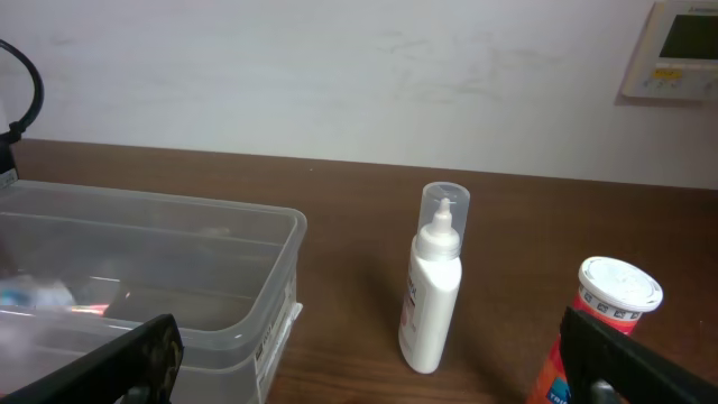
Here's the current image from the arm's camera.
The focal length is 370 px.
The sideways correction needed to align the end effector with the white cap at pixel x=620, y=283 is 5 inches to the right.
The white squeeze bottle at pixel x=432, y=279 is positioned to the gripper's right.
